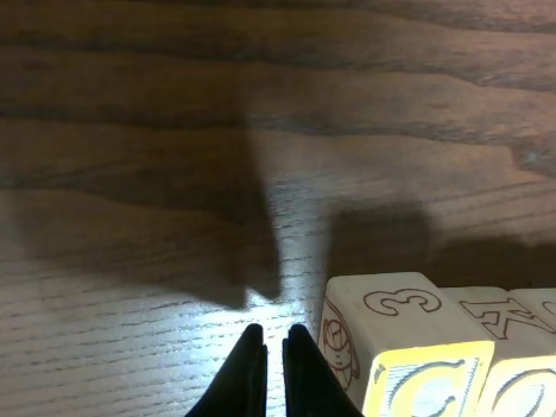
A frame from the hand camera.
Q: Give me the range from the camera to the spot at pixel x=456, y=75.
A: 94 millimetres
Q: Camera distance of the spot at pixel x=170, y=396?
A: 110 millimetres
Q: What depth does the camera see the spot at pixel x=550, y=179 at?
A: 111 millimetres
Q: How far apart are the spot at pixel x=456, y=75 and the spot at pixel x=347, y=126 in real space, point to point?
A: 30 millimetres
Q: Tell me how far into the scene the spot at pixel x=347, y=126 sits, measured from the camera.
A: 92 millimetres
Q: Find the depth of the spot at pixel x=311, y=259.
A: 104 millimetres
Q: What's the as-the-crow-flies distance from the spot at pixel x=166, y=286 to the spot at pixel x=170, y=396?
A: 36 millimetres
Q: Camera distance of the spot at pixel x=166, y=286?
A: 97 millimetres
